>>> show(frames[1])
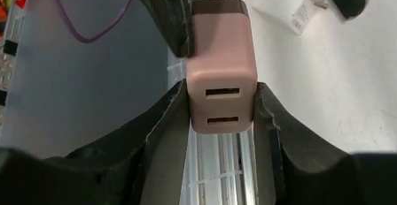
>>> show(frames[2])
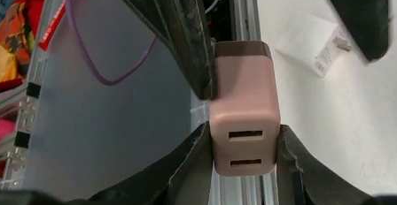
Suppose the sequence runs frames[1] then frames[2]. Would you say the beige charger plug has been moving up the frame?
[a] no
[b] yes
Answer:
a
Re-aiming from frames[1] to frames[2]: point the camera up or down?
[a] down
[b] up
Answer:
b
